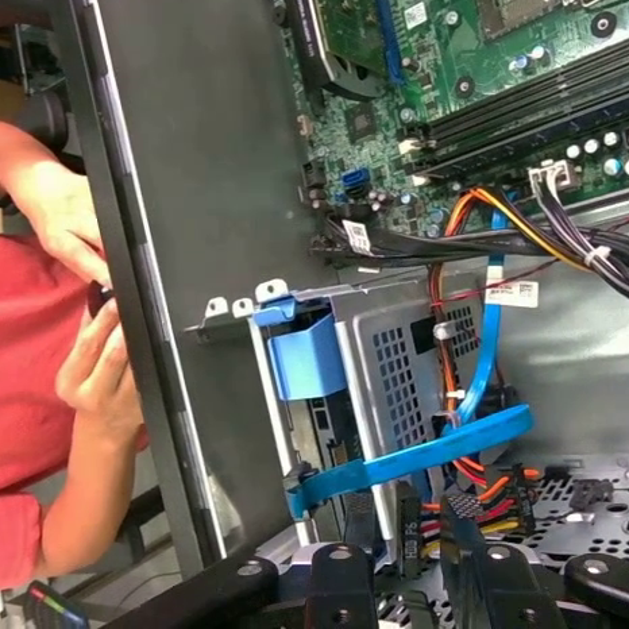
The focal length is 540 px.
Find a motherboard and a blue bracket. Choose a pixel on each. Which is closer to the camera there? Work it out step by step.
Motherboard: at (439, 88), depth ~ 31.1 cm
Blue bracket: at (358, 474), depth ~ 16.1 cm
Depths: 16.1 < 31.1
Closer: blue bracket
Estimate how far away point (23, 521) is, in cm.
62.2
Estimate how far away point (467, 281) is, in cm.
29.4
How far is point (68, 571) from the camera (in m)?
0.654
